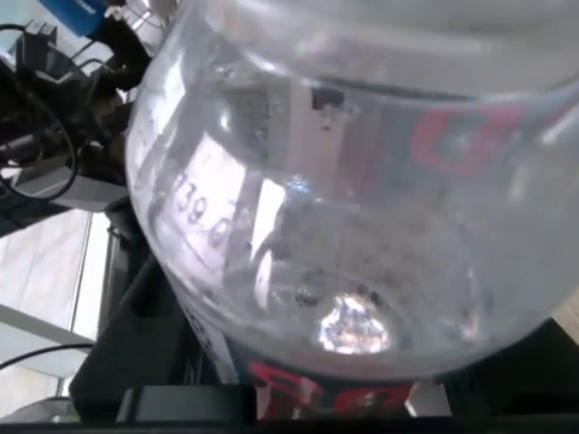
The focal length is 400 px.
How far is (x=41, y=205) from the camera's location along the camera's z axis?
454mm

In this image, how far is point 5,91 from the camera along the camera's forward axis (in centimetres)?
37.4

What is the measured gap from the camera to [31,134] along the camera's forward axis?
0.407 m

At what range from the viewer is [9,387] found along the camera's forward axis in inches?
61.86

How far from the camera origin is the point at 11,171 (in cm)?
42.3

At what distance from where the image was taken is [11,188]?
0.425 meters

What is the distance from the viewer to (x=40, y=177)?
16.81 inches

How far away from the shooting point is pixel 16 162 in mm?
418
